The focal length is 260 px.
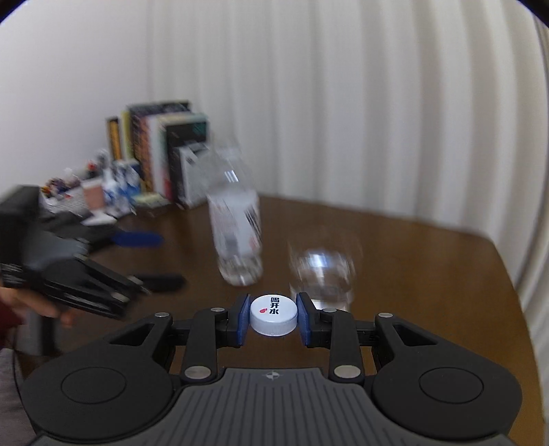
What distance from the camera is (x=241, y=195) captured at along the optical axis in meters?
0.285

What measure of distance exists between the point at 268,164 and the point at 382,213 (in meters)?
0.344

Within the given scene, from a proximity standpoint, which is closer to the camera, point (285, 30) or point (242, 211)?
point (242, 211)

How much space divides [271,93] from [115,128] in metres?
0.462

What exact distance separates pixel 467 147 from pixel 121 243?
664mm

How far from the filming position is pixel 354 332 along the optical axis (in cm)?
7.9

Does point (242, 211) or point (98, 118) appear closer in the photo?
point (242, 211)

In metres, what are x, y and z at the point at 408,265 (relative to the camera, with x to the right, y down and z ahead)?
(0.208, 0.041, 0.358)

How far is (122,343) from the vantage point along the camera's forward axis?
0.070m

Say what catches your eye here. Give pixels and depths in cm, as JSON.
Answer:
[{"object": "cap", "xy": [273, 314], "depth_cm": 12.3}]

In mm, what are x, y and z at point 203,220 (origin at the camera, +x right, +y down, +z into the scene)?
(-157, -41, 555)

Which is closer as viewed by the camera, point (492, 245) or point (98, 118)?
point (492, 245)

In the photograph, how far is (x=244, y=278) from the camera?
33.1 centimetres

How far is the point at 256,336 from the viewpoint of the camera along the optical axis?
0.254 metres

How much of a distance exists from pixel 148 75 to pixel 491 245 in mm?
1217

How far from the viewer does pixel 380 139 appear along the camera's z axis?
534 mm

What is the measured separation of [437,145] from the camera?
46.2cm

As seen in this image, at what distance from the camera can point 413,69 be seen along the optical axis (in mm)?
419
